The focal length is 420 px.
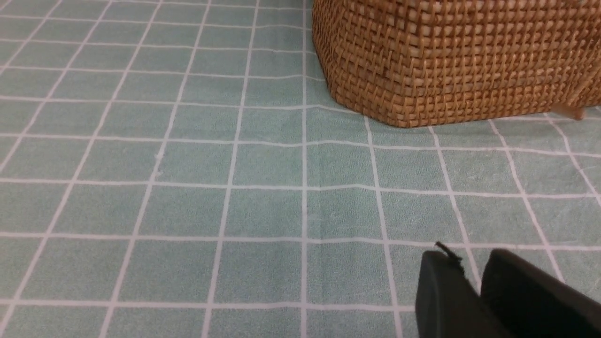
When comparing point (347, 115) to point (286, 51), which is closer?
point (347, 115)

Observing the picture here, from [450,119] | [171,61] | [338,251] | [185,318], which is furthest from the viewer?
[171,61]

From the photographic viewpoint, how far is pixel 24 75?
34.3 centimetres

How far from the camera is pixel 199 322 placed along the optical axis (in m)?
0.208

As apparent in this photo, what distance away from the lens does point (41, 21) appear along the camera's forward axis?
1.328 ft

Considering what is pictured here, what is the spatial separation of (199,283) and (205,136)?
11.8 cm

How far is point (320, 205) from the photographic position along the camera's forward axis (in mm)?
262

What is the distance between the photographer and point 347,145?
0.991 feet

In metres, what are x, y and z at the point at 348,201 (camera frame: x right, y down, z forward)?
(0.028, 0.017, 0.266)

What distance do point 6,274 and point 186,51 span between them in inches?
9.15

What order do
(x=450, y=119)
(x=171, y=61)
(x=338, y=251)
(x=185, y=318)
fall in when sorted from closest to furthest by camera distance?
1. (x=185, y=318)
2. (x=338, y=251)
3. (x=450, y=119)
4. (x=171, y=61)

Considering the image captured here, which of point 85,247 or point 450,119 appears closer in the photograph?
point 85,247

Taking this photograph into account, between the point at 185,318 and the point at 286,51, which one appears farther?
the point at 286,51

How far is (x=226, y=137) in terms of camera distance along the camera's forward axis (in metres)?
0.303

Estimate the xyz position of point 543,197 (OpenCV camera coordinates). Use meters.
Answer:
(0.155, 0.015, 0.276)

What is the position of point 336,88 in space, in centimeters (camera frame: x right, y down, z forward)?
(2.5, -6.6, 32.6)

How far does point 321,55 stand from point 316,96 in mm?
39

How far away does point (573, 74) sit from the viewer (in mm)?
312

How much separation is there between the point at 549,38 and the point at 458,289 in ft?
0.859

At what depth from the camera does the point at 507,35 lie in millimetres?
277

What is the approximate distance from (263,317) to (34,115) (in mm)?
231

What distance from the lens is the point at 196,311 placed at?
0.695 feet

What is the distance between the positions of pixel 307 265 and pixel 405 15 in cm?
16.1
